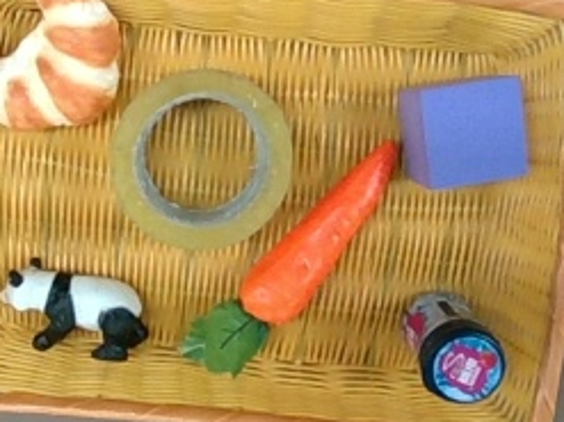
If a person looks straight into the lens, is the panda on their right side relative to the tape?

Yes.

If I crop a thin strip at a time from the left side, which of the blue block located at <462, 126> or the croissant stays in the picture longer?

The blue block.

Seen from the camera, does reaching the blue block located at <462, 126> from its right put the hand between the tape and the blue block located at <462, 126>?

No.

